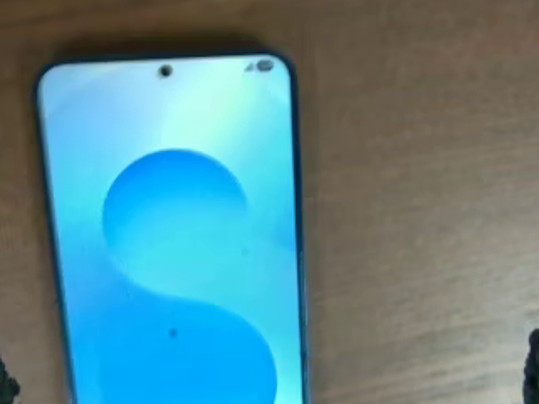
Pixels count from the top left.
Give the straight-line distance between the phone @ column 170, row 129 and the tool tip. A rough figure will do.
About 9 centimetres.

